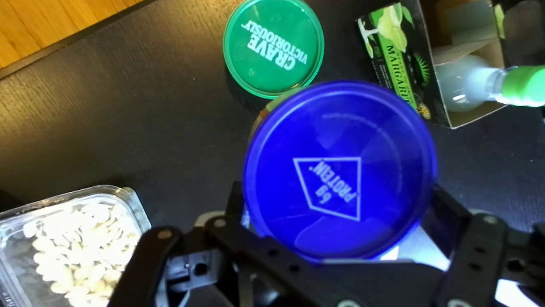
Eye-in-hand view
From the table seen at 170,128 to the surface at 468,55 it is 29 centimeters.
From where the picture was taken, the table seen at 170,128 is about 34 centimeters away.
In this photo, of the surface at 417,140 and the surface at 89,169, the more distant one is the surface at 89,169.
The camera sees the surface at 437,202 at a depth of 14 centimeters.
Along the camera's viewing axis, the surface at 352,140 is 14 centimeters out.
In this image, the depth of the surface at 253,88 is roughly 31 centimeters.
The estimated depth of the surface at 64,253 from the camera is 31 centimeters.
